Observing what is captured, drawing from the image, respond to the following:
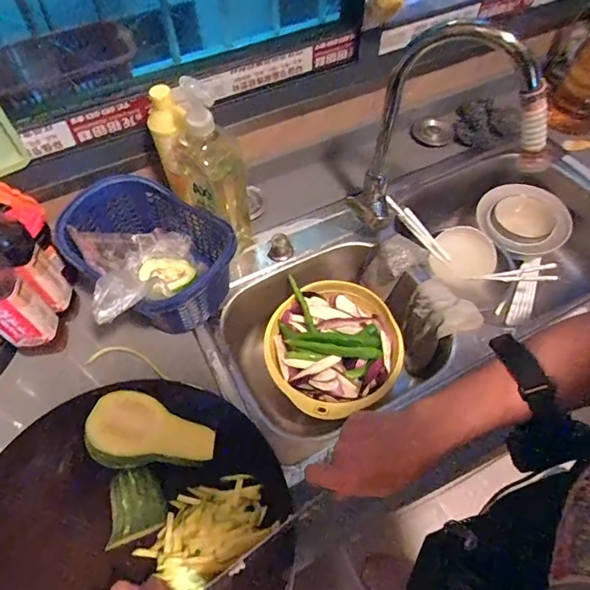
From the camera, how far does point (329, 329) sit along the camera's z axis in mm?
766

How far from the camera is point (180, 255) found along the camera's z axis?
2.321ft

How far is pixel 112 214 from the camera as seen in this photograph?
2.352 feet

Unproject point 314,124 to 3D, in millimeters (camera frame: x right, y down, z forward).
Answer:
(35, -301, 784)

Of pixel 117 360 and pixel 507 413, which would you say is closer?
pixel 507 413

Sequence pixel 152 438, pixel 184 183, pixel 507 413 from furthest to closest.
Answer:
pixel 184 183, pixel 152 438, pixel 507 413

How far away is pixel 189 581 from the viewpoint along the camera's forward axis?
447 millimetres

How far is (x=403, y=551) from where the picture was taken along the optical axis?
113.0cm

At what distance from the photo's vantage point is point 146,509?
18.80 inches

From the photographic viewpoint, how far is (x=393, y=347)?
28.72 inches

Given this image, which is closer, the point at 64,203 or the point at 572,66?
the point at 64,203

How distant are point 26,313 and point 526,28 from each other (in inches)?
40.74

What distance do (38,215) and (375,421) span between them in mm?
556

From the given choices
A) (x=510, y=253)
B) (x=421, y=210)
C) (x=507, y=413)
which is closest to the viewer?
(x=507, y=413)

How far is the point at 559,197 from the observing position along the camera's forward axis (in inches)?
33.32

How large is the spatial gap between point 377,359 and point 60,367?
57.2 centimetres

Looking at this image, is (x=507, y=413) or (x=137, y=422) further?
(x=137, y=422)

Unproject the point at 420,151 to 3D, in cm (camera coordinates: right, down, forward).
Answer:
(23.8, -27.2, 84.2)

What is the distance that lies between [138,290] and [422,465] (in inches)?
15.47

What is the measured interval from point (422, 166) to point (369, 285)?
0.251m

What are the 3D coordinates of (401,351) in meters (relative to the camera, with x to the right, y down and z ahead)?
(0.173, 0.092, 0.724)

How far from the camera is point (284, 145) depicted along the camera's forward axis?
31.22 inches

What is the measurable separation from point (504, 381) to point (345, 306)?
0.411 meters
